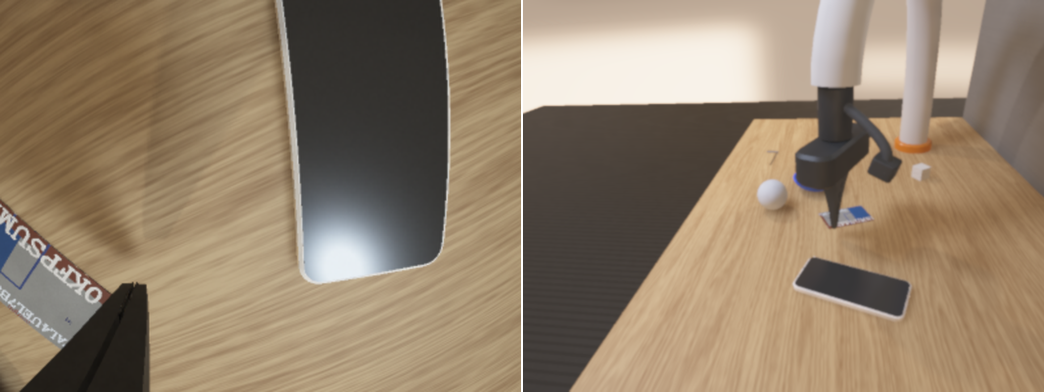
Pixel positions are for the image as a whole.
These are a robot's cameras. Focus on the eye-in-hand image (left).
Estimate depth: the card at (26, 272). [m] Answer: I'd say 0.155 m.
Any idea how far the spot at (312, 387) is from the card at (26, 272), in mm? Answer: I get 166 mm.
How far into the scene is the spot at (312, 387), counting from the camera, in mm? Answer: 191 mm, roughly.
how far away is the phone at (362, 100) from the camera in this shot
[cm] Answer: I'd say 13.7 cm.
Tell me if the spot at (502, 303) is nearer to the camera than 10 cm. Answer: No
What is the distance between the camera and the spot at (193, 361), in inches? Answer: Looks like 7.0 in.
